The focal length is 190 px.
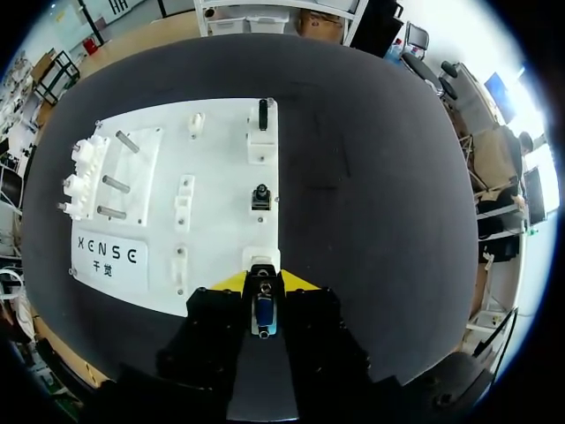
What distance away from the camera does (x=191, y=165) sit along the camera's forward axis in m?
0.183

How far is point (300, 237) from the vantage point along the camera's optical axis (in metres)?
0.185

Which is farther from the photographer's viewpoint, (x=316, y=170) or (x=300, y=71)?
(x=300, y=71)

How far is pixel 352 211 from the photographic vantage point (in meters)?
0.196

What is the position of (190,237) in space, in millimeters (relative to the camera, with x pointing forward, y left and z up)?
(170, 80, -30)

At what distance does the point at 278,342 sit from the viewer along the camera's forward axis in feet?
0.528

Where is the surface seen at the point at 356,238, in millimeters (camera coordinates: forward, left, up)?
(190, -92, -36)

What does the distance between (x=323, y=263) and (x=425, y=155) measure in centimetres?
25.7

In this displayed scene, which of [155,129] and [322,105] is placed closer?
[155,129]

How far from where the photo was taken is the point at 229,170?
0.607 feet

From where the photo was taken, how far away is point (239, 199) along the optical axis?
0.180 metres

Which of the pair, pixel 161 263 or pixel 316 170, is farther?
pixel 316 170

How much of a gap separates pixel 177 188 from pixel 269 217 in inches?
3.98

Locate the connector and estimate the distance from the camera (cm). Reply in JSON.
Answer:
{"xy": [262, 312], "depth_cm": 9.5}

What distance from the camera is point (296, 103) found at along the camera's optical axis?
0.715 ft

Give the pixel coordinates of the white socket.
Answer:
[260,259]

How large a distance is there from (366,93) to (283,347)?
0.377m

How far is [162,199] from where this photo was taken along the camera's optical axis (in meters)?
0.173

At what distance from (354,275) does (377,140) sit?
17.9 centimetres
